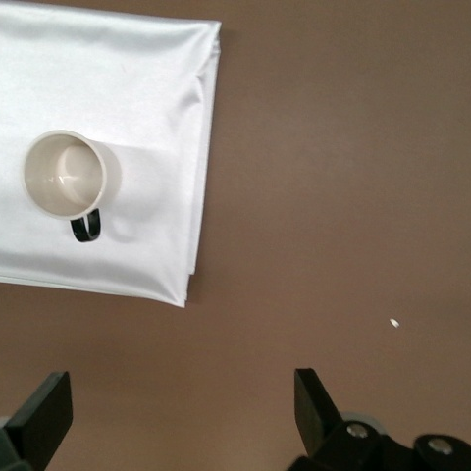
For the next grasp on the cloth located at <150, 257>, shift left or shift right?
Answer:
left
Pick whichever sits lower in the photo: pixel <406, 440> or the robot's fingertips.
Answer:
pixel <406, 440>
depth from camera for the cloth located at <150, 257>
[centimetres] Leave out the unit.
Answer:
49.4
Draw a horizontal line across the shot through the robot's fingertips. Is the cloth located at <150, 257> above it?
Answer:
yes
